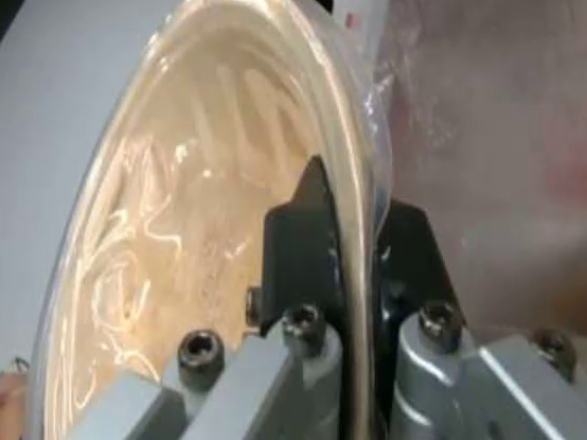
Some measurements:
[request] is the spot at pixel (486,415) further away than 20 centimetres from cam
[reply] Nope.
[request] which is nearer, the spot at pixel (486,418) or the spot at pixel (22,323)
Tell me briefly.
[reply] Looks like the spot at pixel (486,418).
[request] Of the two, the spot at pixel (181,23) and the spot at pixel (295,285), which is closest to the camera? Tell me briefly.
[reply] Closer: the spot at pixel (295,285)
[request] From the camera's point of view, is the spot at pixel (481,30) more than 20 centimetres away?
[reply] Yep.
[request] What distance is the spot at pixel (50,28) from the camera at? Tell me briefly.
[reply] About 372.6 centimetres from the camera.
